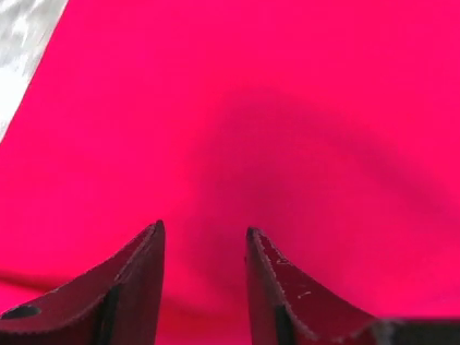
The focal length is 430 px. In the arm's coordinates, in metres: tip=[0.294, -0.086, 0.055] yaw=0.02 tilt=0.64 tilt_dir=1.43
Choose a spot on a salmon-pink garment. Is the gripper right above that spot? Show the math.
Salmon-pink garment: pixel (346, 87)
Spot straight below the gripper: (197, 198)
Error right in the picture ≈ 0.064 m
Error up in the picture ≈ 0.050 m
Picture right, in the arm's axes = (cos(yaw), sin(yaw)) = (cos(0.02), sin(0.02)) = (1.000, 0.020)
Picture up, in the arm's axes = (-sin(yaw), cos(yaw)) = (-0.020, 1.000)
Move = error right · picture right + error up · picture up = 0.064 · (1.000, 0.020) + 0.050 · (-0.020, 1.000) = (0.063, 0.051) m
New position = tip + move = (0.294, -0.086) + (0.063, 0.051) = (0.357, -0.035) m
Length of the move = √(0.063² + 0.051²) = 0.081 m
Lined up (within 0.02 m)? 0.081 ≥ 0.02, so no
